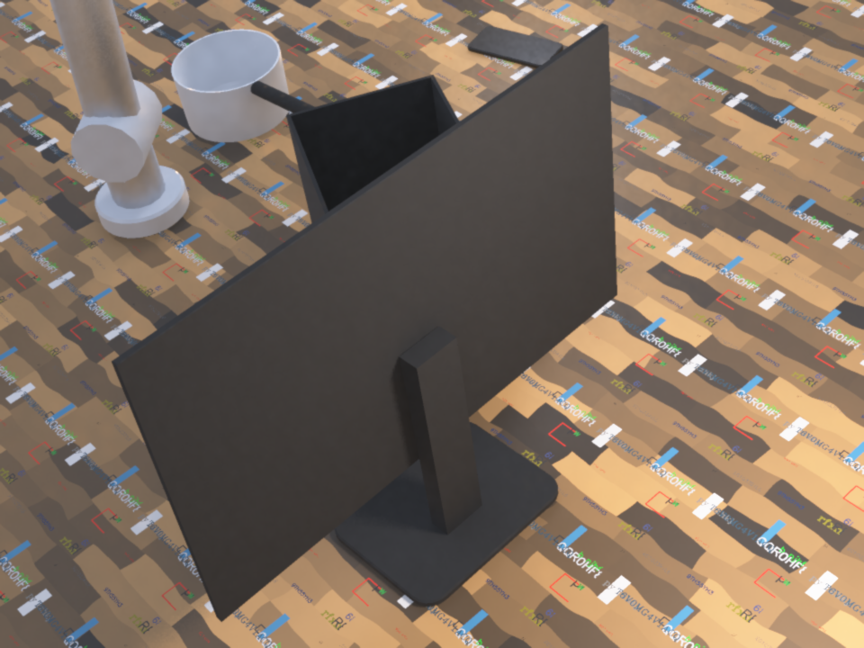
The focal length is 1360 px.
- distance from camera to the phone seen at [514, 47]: 218 centimeters
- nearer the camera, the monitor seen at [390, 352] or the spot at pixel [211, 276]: the monitor seen at [390, 352]
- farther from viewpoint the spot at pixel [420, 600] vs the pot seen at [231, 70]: the pot seen at [231, 70]
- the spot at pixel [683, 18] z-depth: 220 centimeters
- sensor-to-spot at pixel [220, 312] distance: 113 centimeters
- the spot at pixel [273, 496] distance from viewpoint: 130 centimeters
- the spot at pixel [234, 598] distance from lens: 133 centimeters
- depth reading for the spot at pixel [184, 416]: 116 centimeters
